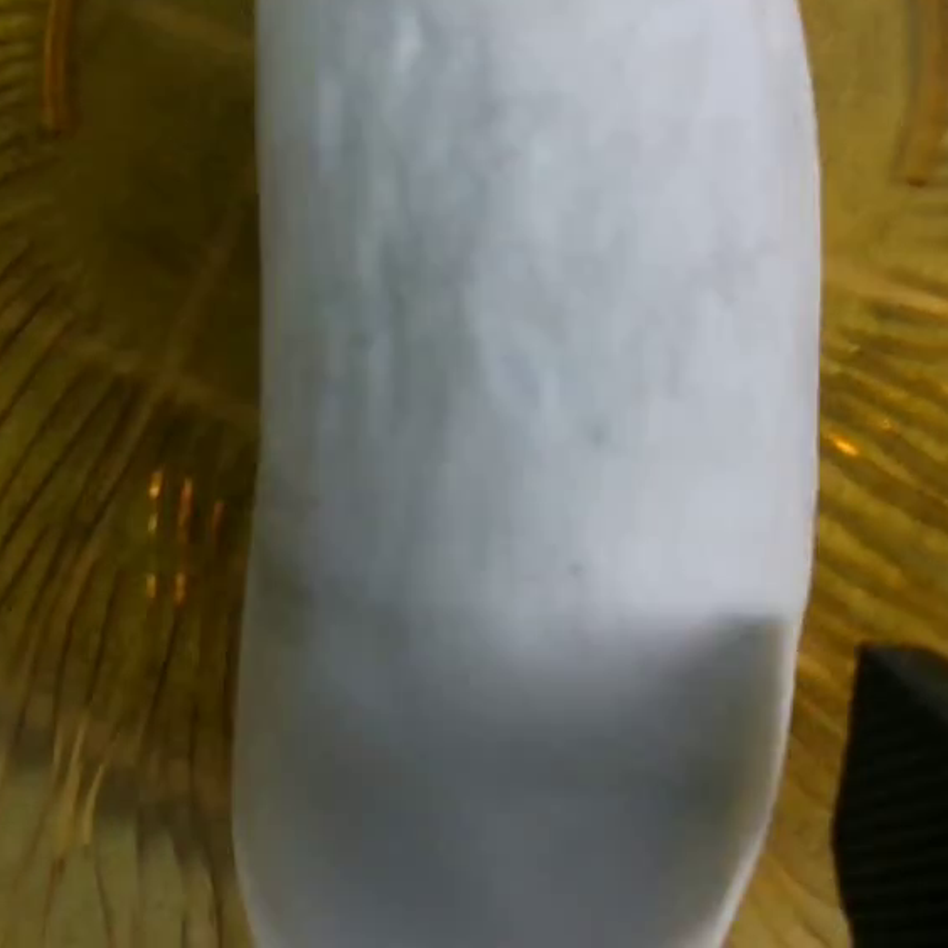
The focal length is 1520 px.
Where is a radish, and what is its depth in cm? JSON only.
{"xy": [527, 307], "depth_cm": 12.4}
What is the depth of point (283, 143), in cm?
13.3
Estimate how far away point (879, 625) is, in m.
0.165
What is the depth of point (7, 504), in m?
0.174
